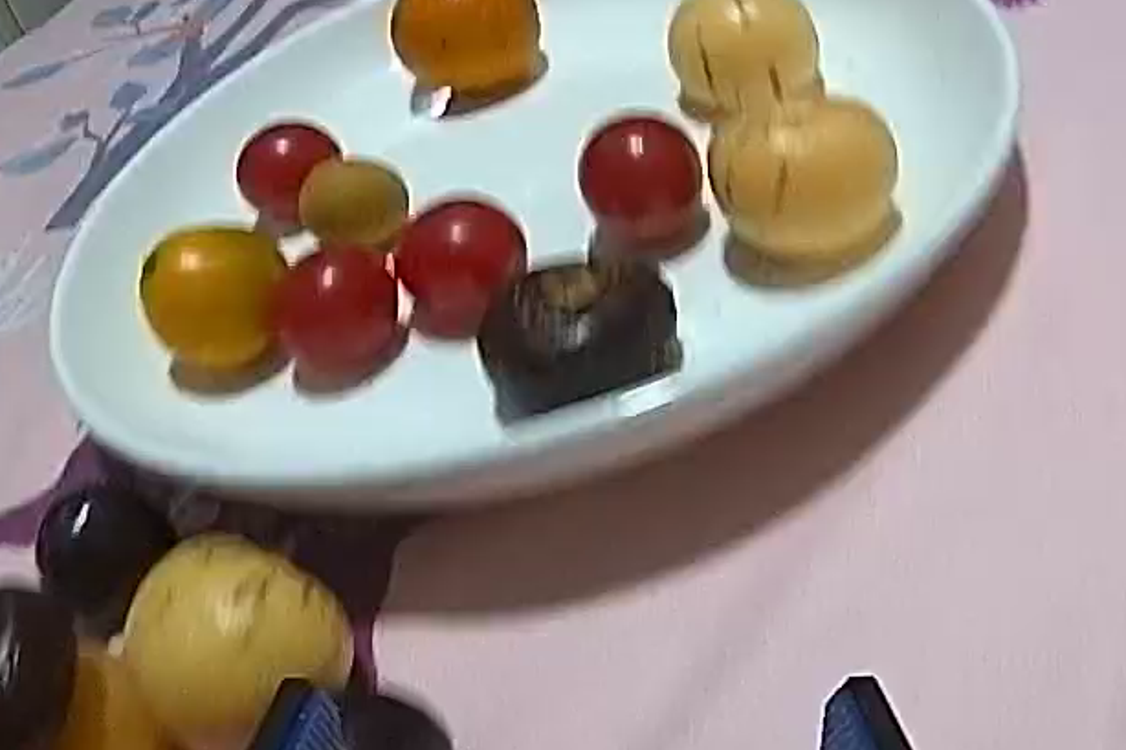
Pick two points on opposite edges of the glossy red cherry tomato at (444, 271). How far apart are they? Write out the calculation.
Physical span ≈ 3.2 cm
Endpoints: (412, 316), (494, 205)
Apparent span = √((494 − 412)² + (316 − 205)²) = 138 px
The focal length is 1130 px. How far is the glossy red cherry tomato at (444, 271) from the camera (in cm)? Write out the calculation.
Distance = focal length × physical span / apparent span = 1130 × 3.2 / 138 = 26.2 cm
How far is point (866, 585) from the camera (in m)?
0.192
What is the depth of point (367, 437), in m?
0.249
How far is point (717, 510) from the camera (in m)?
0.215
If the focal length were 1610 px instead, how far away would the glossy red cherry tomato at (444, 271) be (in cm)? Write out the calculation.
Distance = focal length × physical span / apparent span = 1610 × 3.2 / 138 = 37.3 cm
